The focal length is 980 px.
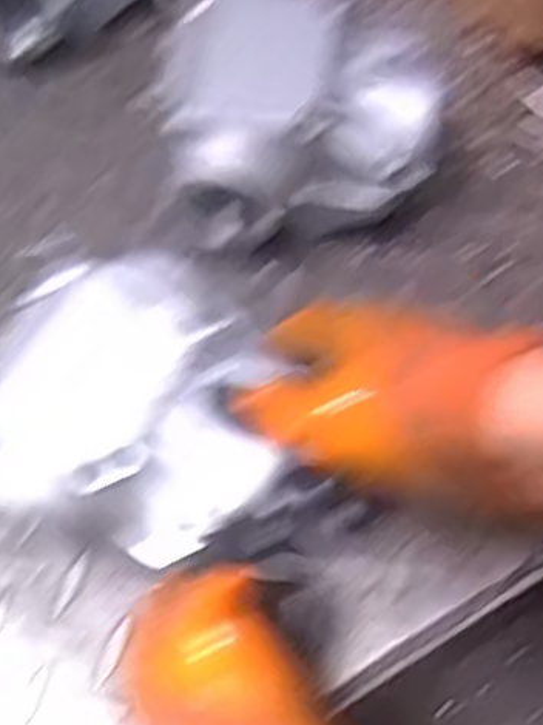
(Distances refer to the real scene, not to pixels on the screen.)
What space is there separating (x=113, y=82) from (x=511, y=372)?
34.7 centimetres

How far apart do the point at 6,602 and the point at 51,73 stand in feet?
1.080

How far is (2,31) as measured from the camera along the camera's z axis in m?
0.604

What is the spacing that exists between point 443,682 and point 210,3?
456mm

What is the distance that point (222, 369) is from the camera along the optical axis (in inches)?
16.59

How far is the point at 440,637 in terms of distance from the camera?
449mm

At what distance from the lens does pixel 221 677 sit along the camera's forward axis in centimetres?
32.9

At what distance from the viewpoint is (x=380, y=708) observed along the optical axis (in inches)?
25.98

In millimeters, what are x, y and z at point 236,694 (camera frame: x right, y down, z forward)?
(-12, 115, 327)

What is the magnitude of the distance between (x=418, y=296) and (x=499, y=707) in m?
0.308

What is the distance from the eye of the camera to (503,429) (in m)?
0.345

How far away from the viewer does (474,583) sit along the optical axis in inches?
17.82

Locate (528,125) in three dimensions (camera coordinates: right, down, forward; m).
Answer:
(0.148, -0.134, 0.594)

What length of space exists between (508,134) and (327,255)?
0.429ft

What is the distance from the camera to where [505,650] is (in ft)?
2.235

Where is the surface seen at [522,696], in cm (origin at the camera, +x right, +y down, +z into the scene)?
(17.5, 23.3, 66.6)

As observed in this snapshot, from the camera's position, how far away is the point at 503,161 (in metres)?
0.575

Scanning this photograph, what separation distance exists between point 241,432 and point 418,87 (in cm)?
21.2
